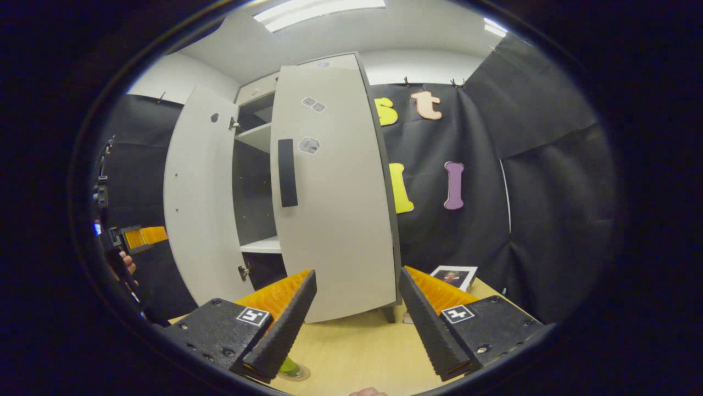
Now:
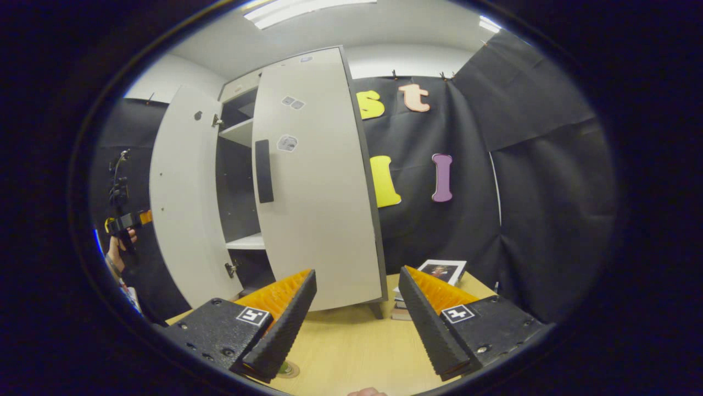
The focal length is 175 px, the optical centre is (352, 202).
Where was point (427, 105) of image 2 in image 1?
[439, 113]
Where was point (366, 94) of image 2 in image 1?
[380, 101]
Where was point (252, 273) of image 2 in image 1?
[265, 277]
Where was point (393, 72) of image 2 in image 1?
[405, 79]
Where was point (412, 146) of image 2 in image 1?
[425, 153]
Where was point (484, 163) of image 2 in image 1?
[495, 170]
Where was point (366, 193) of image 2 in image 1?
[384, 198]
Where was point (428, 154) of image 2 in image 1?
[441, 162]
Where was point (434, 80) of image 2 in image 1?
[445, 87]
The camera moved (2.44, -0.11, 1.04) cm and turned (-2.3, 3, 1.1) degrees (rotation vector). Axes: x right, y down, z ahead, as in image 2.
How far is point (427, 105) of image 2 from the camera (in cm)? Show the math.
In image 1: (439, 113)
Lens distortion: too large to triangulate
Estimated depth ≈ 82.4 cm
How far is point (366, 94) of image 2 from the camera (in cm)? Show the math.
In image 1: (380, 101)
Lens distortion: too large to triangulate
Estimated depth ≈ 87.5 cm
